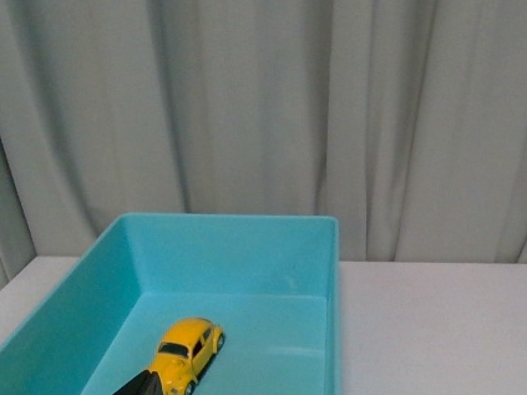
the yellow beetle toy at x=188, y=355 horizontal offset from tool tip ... left: 11.3 cm
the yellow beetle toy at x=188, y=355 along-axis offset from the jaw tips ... 25.9 cm
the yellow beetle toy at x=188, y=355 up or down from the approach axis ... down
